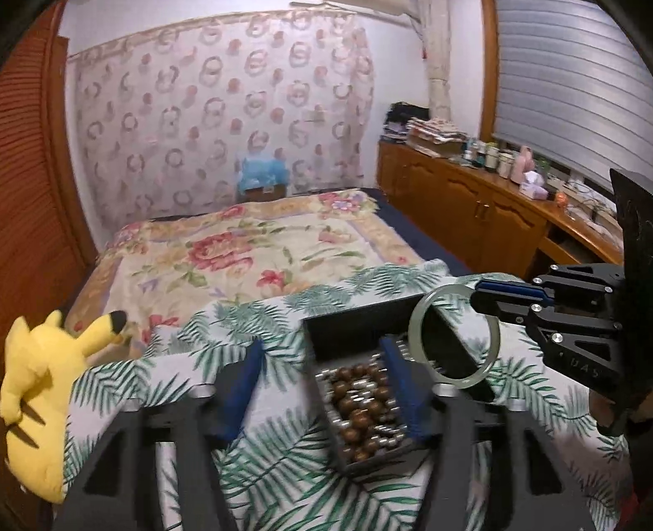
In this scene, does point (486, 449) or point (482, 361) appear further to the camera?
point (482, 361)

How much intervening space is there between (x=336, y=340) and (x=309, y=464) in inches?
4.56

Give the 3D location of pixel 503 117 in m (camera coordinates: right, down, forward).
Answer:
(1.229, -1.046, 1.253)

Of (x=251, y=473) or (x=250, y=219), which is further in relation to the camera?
(x=250, y=219)

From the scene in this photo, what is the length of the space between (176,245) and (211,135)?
1019 mm

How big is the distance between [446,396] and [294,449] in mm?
158

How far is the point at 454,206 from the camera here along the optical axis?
1.406m

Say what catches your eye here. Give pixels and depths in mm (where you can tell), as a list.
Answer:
- floral bedspread [258, 250]: 940 mm
- pale green jade bangle [454, 334]
- brown wooden bead bracelet [360, 409]
- black jewelry box [367, 321]: 234 mm
- yellow Pikachu plush [40, 393]

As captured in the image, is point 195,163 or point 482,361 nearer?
point 482,361

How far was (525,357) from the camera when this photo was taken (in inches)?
9.14

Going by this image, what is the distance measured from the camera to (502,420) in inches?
2.31

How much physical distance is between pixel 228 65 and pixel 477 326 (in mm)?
1972

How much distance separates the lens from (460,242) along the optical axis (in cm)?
142.3

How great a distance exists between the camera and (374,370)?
0.669ft

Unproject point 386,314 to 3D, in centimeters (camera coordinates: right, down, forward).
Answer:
(5.7, 4.7, 23.7)

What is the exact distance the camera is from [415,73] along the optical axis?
5.507 feet

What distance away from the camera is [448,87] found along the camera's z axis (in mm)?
1504

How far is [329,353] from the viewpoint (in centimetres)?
23.6
